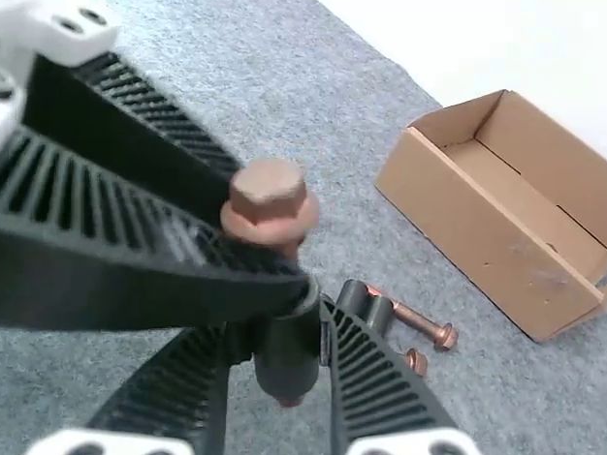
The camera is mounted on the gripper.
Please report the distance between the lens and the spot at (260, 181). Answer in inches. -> 4 inches.
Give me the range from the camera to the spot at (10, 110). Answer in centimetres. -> 7 centimetres.
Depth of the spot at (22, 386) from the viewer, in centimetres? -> 22 centimetres.
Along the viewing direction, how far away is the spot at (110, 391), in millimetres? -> 232 millimetres.
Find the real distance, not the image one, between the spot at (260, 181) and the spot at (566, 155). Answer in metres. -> 0.44 metres.
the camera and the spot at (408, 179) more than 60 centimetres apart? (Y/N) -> N.
